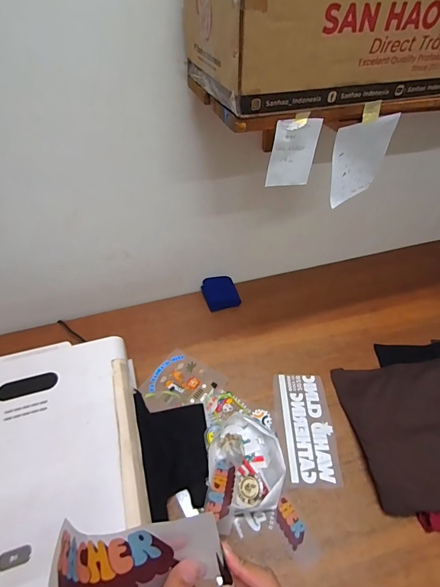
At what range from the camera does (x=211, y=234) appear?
1085 mm

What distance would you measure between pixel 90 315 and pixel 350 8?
1.005 m

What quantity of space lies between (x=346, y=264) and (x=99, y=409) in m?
0.989

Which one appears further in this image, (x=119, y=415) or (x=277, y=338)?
(x=277, y=338)

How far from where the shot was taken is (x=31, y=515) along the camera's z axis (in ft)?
1.823

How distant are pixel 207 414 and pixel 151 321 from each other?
36.3 centimetres

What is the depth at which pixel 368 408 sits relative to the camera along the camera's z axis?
83.9 centimetres

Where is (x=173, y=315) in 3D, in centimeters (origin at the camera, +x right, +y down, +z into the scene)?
(-15.4, 7.4, 108.6)

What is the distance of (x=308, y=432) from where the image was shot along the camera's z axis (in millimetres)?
823

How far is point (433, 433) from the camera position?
2.645 ft

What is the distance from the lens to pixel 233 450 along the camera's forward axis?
774mm

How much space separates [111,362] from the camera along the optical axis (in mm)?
751

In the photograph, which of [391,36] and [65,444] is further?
[65,444]

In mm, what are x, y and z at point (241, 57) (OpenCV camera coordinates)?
(27, -301, 418)

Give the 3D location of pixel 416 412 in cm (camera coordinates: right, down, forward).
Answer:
(49.4, 30.0, 82.7)

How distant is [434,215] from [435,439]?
87.2 cm

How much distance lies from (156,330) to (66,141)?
0.568m

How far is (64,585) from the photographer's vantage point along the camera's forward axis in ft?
0.956

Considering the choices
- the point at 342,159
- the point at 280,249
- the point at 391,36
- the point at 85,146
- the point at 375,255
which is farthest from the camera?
the point at 375,255

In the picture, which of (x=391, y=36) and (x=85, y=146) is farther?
(x=85, y=146)

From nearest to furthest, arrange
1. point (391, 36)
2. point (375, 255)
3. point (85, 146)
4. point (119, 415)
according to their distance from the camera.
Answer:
point (391, 36)
point (119, 415)
point (85, 146)
point (375, 255)

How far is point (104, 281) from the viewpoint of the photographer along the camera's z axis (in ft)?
3.431

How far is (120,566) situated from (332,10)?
63.5 cm
